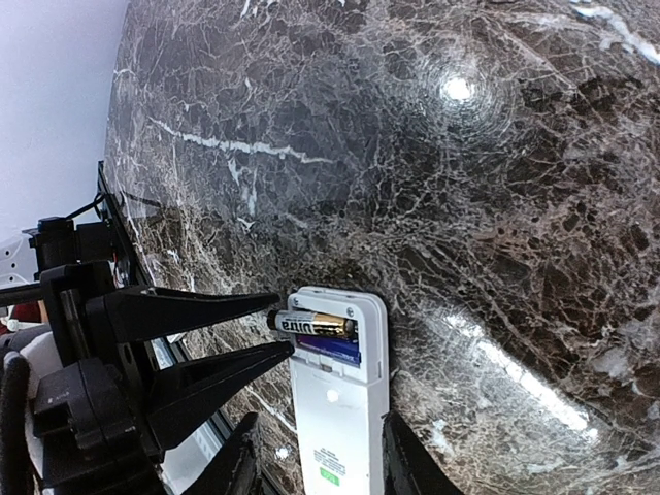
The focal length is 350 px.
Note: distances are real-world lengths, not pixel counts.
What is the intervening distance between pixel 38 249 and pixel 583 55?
0.548m

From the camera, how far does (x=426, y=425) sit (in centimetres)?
13.6

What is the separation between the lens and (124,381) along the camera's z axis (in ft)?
0.383

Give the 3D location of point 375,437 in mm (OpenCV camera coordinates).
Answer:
(25, 84, 141)

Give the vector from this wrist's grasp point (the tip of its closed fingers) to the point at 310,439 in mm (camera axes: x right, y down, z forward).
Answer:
(-5, 49, 74)

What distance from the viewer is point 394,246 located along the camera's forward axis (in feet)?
0.456

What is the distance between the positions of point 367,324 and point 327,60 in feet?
0.391

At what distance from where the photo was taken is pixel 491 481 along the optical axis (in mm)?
114

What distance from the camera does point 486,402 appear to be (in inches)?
4.54

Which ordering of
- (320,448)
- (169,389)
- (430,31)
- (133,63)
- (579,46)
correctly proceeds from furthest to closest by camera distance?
(133,63) → (320,448) → (169,389) → (430,31) → (579,46)

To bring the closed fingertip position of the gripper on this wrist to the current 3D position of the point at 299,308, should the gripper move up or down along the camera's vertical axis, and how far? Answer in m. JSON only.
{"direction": "up", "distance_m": 0.024}

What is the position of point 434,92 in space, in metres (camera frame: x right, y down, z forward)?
(0.042, -0.057, 0.115)

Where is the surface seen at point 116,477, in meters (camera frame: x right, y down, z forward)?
(-0.040, 0.044, 0.051)

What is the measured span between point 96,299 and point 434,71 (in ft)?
0.510

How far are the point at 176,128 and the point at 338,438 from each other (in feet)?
0.886

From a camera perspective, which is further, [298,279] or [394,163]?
[298,279]

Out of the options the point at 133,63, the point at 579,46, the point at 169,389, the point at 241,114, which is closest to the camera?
the point at 579,46

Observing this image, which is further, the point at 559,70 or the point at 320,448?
the point at 320,448

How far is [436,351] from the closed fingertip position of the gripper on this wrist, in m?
0.059

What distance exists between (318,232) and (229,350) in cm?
14.0

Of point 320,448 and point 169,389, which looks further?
point 320,448

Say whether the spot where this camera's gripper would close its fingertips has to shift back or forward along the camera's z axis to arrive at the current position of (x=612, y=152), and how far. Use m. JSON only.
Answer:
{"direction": "back", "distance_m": 0.018}

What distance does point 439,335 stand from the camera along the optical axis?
0.420 ft

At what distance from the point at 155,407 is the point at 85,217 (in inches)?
24.90

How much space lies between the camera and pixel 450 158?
0.116m

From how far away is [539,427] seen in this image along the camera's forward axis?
99 mm

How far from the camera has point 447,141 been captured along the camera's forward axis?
11.6cm
